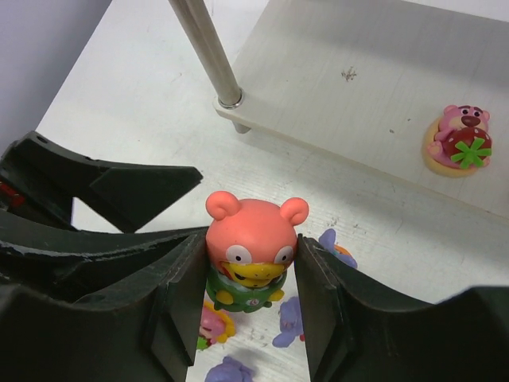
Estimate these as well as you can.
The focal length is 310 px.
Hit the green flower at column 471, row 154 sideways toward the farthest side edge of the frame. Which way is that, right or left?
Left
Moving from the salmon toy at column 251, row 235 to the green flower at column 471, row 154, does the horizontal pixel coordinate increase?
Yes
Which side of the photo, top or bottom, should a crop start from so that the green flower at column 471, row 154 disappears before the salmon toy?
Top
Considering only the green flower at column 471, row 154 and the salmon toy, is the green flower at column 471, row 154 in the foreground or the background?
The background
